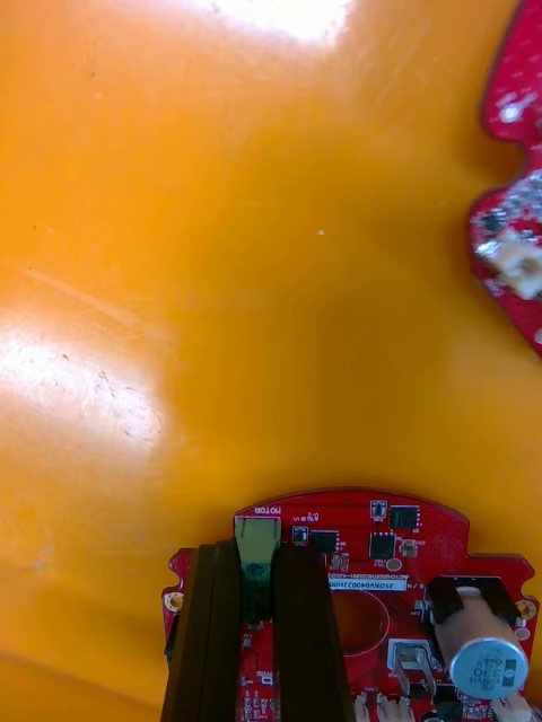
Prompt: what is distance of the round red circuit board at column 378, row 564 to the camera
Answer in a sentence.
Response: The round red circuit board at column 378, row 564 appears at a camera distance of 108 millimetres.

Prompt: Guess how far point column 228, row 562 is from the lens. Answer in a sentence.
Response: The z-distance from the camera to point column 228, row 562 is 96 millimetres.

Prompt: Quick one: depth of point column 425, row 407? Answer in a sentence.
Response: From the lens, point column 425, row 407 is about 96 millimetres away.

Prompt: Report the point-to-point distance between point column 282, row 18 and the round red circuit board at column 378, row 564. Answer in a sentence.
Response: In the real scene, point column 282, row 18 and the round red circuit board at column 378, row 564 are separated by 115 millimetres, point to point.

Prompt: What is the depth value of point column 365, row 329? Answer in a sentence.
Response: Point column 365, row 329 sits 90 millimetres from the camera.

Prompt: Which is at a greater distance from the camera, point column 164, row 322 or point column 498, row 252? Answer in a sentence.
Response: Of the pair point column 164, row 322 and point column 498, row 252, the one farther out is point column 164, row 322.

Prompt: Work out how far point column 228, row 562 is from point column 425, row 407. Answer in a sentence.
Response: The direct distance between point column 228, row 562 and point column 425, row 407 works out to 54 millimetres.

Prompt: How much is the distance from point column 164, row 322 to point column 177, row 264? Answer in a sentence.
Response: From point column 164, row 322 to point column 177, row 264 it is 13 millimetres.

